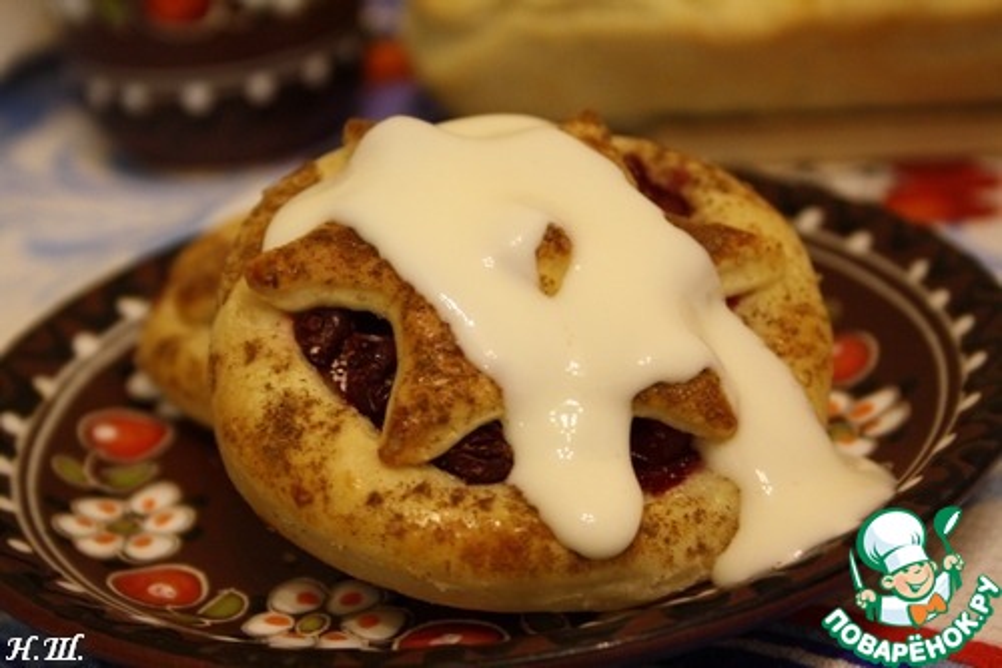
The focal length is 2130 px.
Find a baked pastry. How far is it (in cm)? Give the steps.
Position in the image: (457, 412)
Edge pixels: (211, 358), (824, 370)
Apparent size = sqrt((824 - 211)^2 + (370 - 358)^2) = 613 px
Physical size ≈ 10.3 cm
Depth = focal length * physical size / apparent size = 2130 * 10.3 / 613 = 35.8 cm
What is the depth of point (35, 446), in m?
0.42
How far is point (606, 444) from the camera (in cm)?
34.6
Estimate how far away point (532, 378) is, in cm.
34.9
